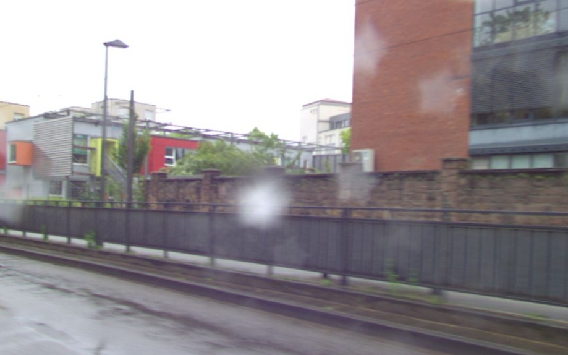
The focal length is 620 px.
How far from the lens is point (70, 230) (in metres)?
13.8

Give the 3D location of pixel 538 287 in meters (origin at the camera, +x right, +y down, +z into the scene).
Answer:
(2.46, 1.05, 6.29)

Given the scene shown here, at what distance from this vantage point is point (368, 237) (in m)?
7.72

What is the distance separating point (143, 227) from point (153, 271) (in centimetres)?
245

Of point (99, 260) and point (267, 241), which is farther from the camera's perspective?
point (99, 260)

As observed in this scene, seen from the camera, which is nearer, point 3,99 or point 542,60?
point 542,60

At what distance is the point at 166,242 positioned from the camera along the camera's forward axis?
35.2 feet

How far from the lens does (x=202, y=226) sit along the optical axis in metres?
10.4

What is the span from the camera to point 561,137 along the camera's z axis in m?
22.5

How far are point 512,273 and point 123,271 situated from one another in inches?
227

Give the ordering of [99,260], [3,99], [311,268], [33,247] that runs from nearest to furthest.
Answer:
1. [311,268]
2. [99,260]
3. [33,247]
4. [3,99]

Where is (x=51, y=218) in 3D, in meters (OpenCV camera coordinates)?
(-5.84, 0.98, 14.94)

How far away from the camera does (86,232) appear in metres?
13.2

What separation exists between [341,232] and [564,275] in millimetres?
2746

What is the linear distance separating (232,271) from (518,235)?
4.01 m

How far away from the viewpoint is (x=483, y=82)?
2458cm

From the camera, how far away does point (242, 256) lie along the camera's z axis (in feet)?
30.2

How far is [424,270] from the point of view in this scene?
7303 millimetres

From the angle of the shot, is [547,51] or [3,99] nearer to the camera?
[547,51]

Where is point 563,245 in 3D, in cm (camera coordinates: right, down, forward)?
(257, 63, 602)

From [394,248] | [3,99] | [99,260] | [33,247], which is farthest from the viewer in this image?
[3,99]

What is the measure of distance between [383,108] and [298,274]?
2029 cm

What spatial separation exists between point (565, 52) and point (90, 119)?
34.2m
